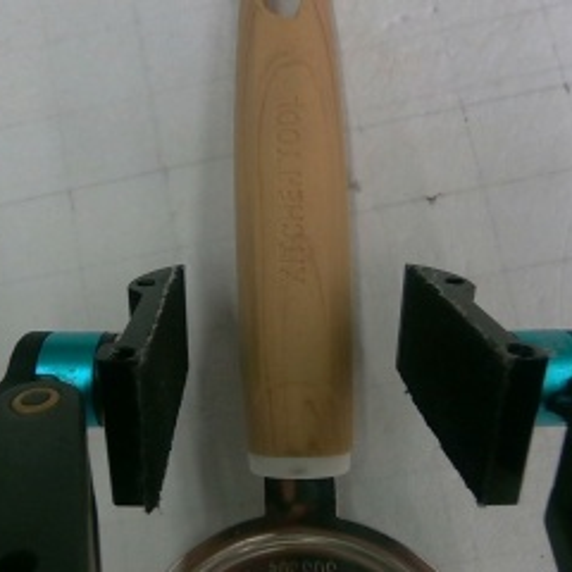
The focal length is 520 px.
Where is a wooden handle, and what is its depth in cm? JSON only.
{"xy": [287, 129], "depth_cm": 10.3}
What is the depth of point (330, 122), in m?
0.105
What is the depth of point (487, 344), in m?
0.067
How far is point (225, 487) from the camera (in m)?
0.115
